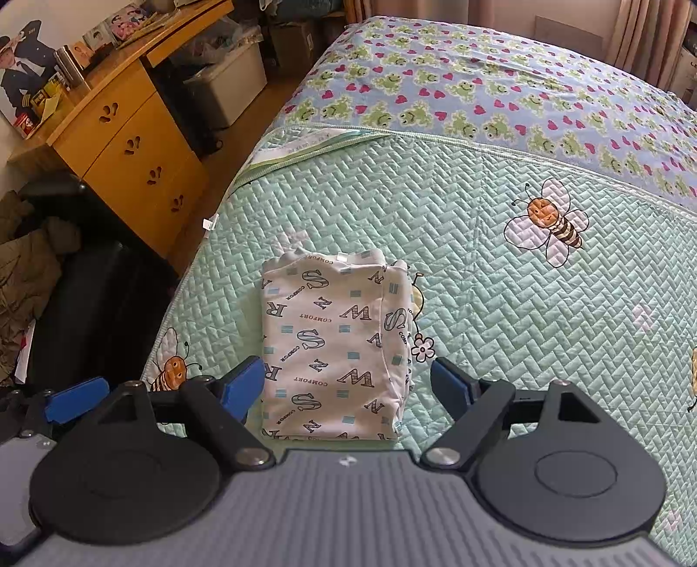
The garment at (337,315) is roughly 0.176 m across.
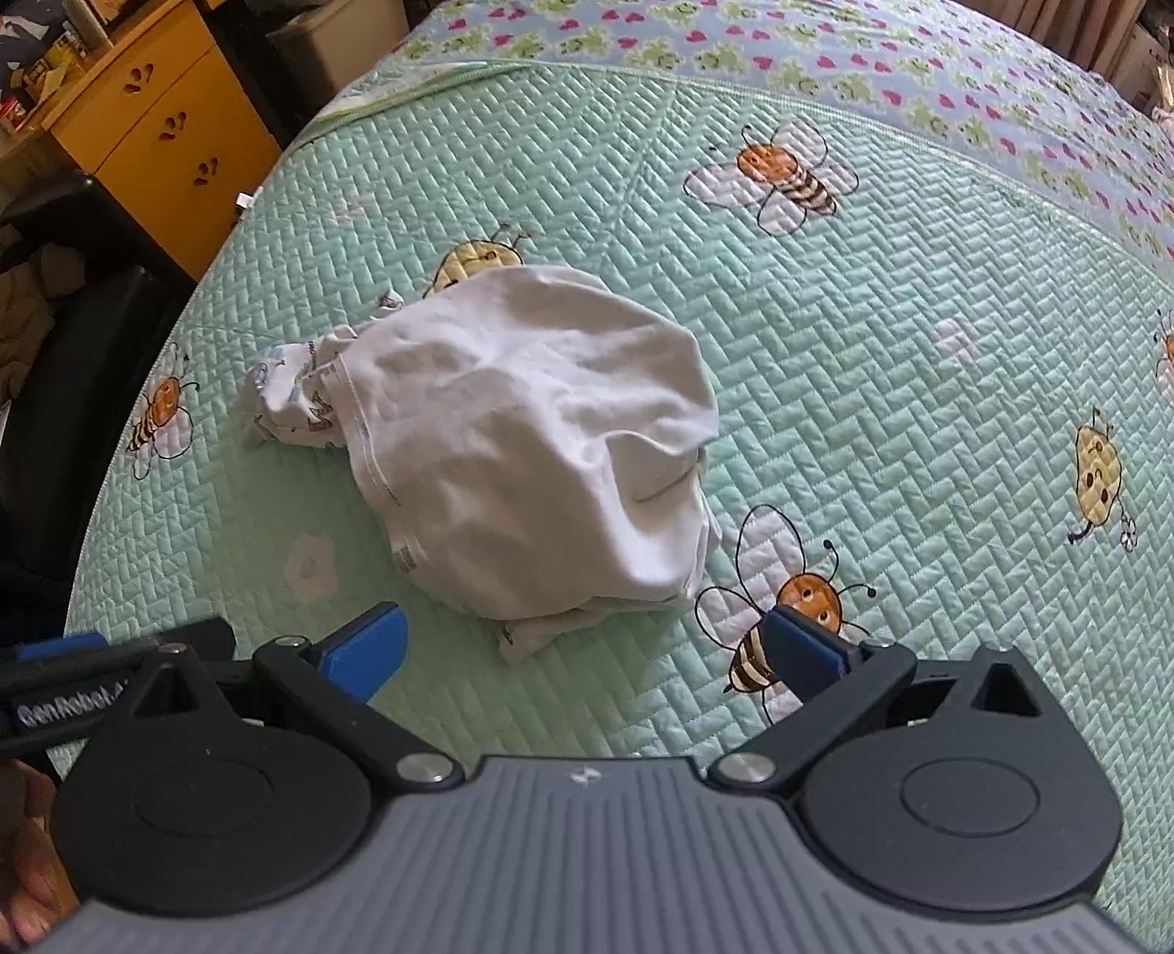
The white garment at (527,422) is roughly 0.212 m across.
